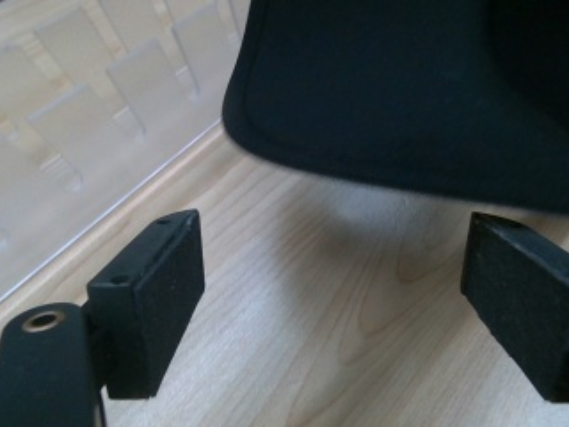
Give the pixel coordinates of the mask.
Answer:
(418, 98)

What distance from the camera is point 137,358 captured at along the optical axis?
0.073 meters

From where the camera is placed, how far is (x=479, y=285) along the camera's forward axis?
98 mm

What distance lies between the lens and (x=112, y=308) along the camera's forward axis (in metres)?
0.070

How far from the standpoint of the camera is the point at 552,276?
0.072 meters

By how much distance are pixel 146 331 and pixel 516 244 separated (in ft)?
0.259

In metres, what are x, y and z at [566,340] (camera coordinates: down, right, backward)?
(0.024, 0.053, -0.069)

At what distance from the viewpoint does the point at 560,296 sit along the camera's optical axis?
2.76 inches

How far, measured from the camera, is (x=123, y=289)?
0.069m

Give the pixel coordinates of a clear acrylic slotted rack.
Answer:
[54,134]

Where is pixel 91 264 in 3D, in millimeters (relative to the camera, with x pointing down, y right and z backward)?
(28, -105, -213)

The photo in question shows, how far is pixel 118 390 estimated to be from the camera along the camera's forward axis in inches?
2.94

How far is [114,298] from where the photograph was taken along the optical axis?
6.9cm

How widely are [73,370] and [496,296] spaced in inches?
3.43
